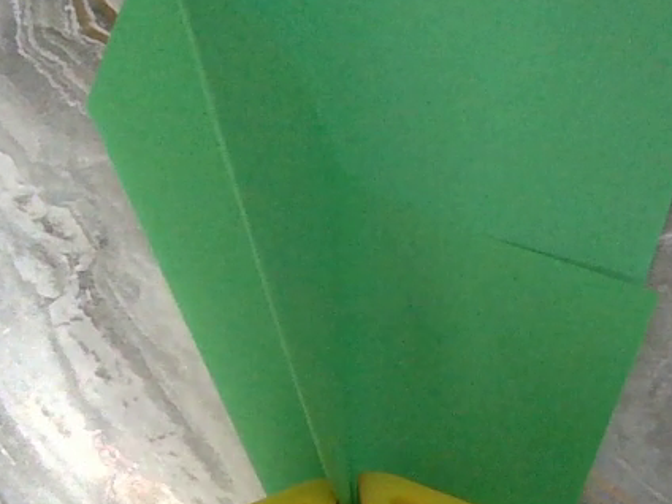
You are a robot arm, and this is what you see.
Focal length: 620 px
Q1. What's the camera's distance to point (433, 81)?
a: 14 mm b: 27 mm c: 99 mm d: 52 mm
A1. c

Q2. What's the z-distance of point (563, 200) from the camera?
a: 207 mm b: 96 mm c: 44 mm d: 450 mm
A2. b

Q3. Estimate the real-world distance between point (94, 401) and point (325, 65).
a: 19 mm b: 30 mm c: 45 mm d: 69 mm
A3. d

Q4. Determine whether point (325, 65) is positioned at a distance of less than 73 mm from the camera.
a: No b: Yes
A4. a

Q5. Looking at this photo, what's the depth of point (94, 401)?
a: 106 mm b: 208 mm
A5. a

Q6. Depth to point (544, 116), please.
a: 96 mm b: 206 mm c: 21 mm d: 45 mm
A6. a

